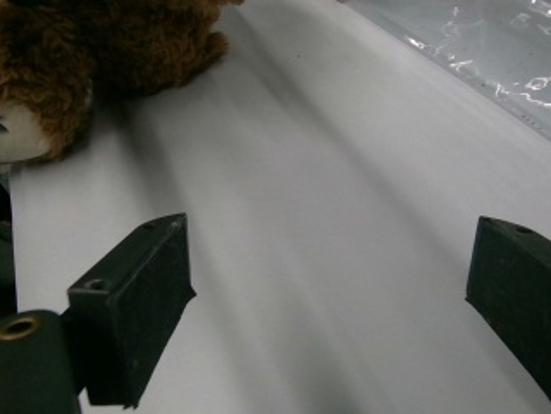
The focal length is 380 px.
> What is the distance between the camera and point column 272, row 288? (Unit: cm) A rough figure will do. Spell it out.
seventeen centimetres
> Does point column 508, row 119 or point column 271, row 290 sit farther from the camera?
point column 508, row 119
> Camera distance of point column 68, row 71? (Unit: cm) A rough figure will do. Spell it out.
twenty-three centimetres
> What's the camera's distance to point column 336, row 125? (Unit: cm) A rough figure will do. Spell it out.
twenty-two centimetres
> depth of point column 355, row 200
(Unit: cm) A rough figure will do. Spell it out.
nineteen centimetres
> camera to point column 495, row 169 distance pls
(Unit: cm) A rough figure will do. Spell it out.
eighteen centimetres
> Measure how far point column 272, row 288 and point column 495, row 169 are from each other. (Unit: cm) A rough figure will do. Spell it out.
twelve centimetres
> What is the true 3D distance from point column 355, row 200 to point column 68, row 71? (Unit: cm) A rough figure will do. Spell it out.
nineteen centimetres
